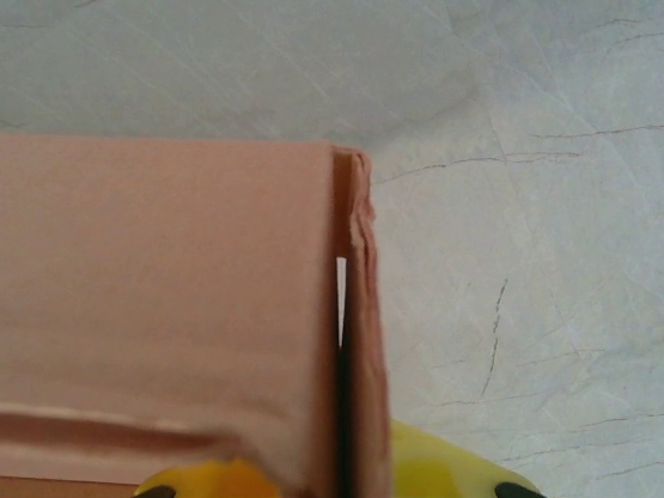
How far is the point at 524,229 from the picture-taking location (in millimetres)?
169

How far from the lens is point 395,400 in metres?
0.171

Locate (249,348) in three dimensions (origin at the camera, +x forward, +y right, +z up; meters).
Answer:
(0.098, -0.017, -0.021)

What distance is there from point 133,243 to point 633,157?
173 mm

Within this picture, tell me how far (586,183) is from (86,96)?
0.547 feet

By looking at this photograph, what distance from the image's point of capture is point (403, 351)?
0.167m

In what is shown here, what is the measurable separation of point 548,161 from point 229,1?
117 millimetres

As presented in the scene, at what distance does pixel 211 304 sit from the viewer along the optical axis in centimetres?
10.5

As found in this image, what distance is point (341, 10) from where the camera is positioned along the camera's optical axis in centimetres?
14.1

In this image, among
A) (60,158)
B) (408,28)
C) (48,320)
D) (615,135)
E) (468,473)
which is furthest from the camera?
(615,135)

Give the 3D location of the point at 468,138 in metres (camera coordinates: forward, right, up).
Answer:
(0.157, 0.045, 0.037)

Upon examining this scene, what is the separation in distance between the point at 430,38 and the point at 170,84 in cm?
8.0

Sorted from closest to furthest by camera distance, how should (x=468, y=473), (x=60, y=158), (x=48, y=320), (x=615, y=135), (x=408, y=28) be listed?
(x=468, y=473)
(x=48, y=320)
(x=60, y=158)
(x=408, y=28)
(x=615, y=135)

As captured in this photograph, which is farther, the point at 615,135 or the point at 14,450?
the point at 615,135

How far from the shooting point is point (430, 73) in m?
0.150

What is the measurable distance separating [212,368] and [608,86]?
0.161m

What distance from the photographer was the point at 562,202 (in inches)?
6.70

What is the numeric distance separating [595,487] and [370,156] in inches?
6.87

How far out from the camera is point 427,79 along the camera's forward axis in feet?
0.494

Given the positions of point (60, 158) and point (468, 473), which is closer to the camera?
point (468, 473)

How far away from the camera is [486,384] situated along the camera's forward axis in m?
0.178

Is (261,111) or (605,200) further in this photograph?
(605,200)

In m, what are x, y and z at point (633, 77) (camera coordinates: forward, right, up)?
(0.167, 0.106, 0.060)
